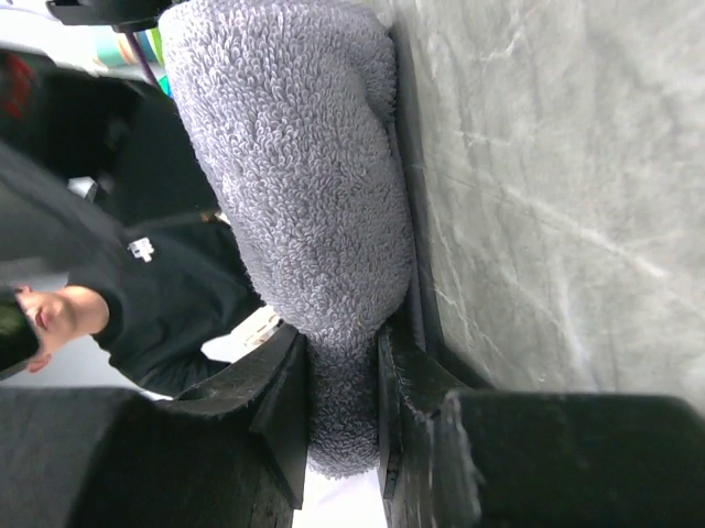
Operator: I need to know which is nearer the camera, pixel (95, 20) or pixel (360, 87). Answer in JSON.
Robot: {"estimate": "pixel (360, 87)"}
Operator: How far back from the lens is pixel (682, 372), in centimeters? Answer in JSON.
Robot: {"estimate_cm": 3.9}
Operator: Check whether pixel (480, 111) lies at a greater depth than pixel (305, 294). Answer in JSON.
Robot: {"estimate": false}
